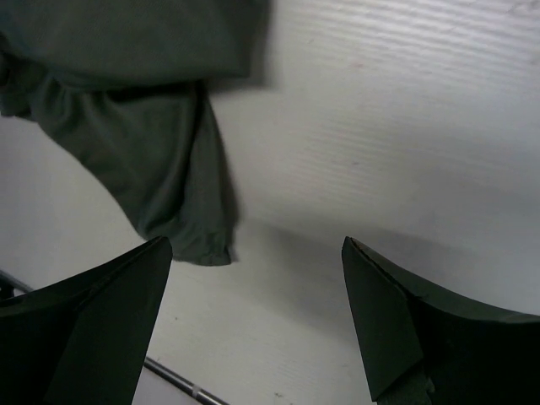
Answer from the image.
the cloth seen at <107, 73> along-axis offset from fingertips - 3.2 inches
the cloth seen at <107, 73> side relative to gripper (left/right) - left
